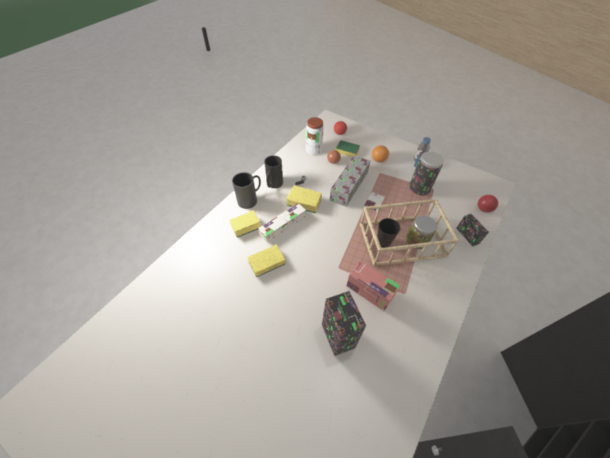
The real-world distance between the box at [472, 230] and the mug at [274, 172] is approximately 0.712 metres.
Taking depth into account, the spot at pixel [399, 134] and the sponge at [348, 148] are 1.609 metres apart.
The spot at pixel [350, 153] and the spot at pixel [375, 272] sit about 0.606 metres from each other.
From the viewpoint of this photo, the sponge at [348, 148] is 1.326 metres away.
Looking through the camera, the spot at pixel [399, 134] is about 2.723 metres away.
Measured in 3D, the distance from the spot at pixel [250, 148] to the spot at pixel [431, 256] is 1.941 metres.
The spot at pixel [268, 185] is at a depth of 1.156 metres.
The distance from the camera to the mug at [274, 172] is 1.148 metres.
